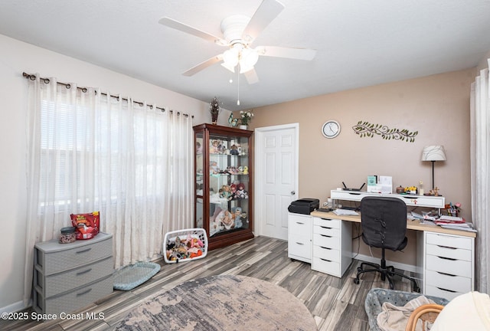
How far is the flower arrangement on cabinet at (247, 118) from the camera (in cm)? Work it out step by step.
Opposite edges: (247, 110), (247, 125)
True span: about 28.8 cm
Span in the image = 125 - 110 = 15 px
Focal length: about 220 px
Depth = focal length * true span / span in the image = 220 * 28.8 / 15 = 422.4 cm
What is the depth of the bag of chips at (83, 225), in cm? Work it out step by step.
Opposite edges: (71, 224), (99, 224)
True span: about 29.4 cm
Span in the image = 99 - 71 = 28 px
Depth = focal length * true span / span in the image = 220 * 29.4 / 28 = 231.0 cm
